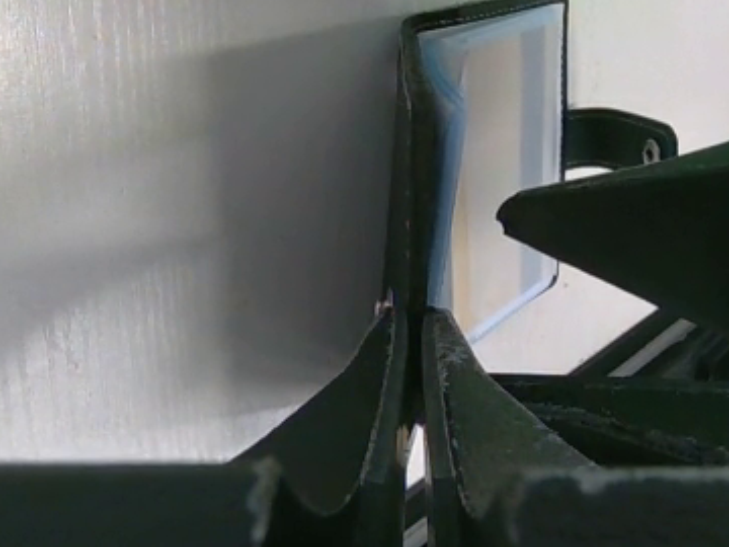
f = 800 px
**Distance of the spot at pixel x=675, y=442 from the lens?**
roughly 12.8 cm

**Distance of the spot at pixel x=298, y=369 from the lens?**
roughly 21.1 cm

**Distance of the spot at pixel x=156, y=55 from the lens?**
roughly 15.7 cm

